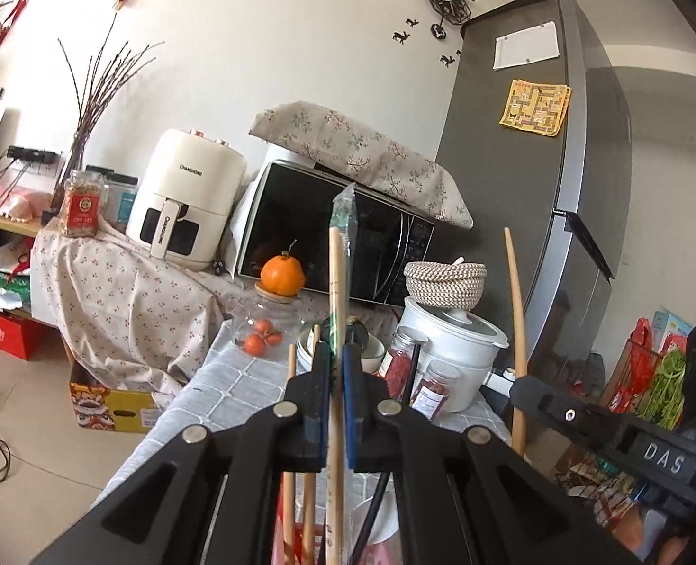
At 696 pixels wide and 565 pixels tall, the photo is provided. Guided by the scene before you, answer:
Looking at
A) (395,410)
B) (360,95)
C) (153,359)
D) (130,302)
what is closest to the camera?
(395,410)

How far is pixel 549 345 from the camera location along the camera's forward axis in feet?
2.120

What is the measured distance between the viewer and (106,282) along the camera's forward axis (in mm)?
441

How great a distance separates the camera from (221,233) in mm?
628

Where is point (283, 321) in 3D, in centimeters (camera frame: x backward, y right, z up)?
(-61.6, -13.9, -8.5)

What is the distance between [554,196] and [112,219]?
3.639ft

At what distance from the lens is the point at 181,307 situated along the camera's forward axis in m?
0.521

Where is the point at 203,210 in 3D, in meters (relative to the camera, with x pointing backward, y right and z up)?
(-0.552, -0.307, 0.153)

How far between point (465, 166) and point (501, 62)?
1.600 feet

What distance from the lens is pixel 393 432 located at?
70 millimetres

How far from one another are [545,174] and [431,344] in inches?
22.74

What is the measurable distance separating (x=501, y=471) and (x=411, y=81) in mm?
1225

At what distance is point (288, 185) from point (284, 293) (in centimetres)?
21.9

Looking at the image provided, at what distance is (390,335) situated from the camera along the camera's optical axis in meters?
0.790

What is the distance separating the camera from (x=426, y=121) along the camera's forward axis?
0.994 metres

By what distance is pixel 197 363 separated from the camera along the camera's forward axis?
548mm

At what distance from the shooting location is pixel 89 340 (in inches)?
16.75

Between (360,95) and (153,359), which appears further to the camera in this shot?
(360,95)

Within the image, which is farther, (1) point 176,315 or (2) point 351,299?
(2) point 351,299

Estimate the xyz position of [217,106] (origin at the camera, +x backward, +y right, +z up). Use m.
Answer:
(-0.700, -0.389, 0.533)

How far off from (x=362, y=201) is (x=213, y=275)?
375 mm

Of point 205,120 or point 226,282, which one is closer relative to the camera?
point 226,282

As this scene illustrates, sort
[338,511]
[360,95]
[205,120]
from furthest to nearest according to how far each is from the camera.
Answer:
[360,95]
[205,120]
[338,511]
